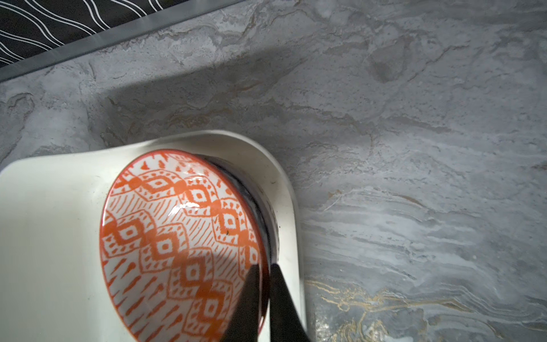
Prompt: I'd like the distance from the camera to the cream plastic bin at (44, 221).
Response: 18.6 cm from the camera.

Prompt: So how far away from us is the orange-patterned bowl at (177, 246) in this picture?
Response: About 15.4 cm from the camera.

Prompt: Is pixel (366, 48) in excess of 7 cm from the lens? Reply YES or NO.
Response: YES

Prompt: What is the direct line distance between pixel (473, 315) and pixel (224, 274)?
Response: Close to 19.4 cm.

